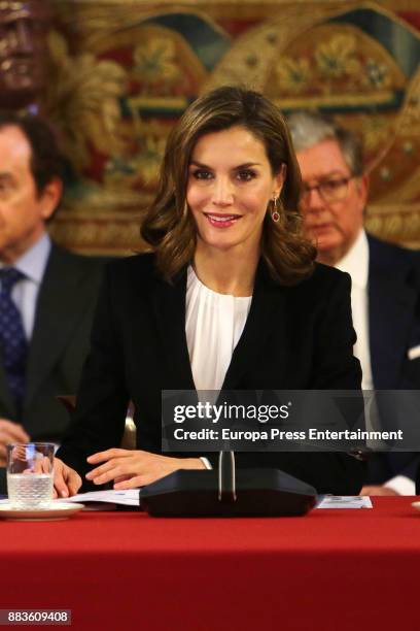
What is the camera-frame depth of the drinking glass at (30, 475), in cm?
448.8
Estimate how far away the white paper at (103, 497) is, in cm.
453.4
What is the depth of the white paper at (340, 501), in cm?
456.3
